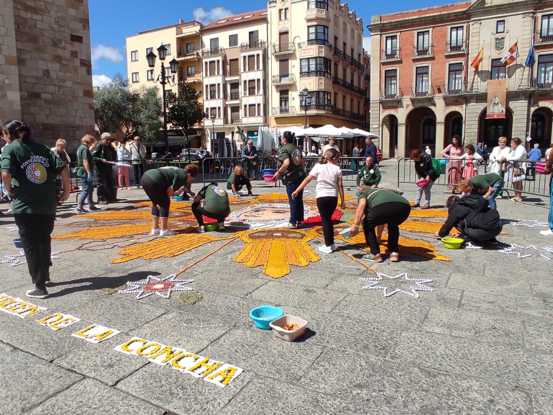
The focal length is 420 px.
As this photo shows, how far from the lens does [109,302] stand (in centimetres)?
396

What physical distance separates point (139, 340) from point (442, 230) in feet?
14.9

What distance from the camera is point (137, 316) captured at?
362 cm

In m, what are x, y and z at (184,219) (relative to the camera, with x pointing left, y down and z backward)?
(1.80, 0.23, -8.15)

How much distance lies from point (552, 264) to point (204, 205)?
4.93 meters

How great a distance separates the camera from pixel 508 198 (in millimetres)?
10828

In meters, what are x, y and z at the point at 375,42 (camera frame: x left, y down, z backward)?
(-9.58, -16.02, -40.72)

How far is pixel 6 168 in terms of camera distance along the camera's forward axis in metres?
3.91

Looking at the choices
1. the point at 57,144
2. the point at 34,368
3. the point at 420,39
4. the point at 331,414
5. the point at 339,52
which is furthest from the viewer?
the point at 339,52

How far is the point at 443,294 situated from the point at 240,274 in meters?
2.17

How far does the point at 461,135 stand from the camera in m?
39.7

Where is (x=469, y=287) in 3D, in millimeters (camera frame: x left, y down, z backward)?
(-1977, 825, -4305)

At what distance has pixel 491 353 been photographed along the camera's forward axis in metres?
2.97

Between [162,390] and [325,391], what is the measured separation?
99 centimetres

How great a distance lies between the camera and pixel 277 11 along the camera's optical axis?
45.7 m

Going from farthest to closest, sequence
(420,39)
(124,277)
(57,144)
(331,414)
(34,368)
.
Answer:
(420,39), (57,144), (124,277), (34,368), (331,414)

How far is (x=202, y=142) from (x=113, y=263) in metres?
48.2

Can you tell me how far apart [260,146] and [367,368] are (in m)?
18.7

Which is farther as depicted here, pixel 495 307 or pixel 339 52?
pixel 339 52

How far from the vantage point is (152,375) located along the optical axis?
2715mm

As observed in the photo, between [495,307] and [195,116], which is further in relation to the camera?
[195,116]

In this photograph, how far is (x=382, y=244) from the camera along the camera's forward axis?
19.9 ft

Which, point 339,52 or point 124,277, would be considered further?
point 339,52
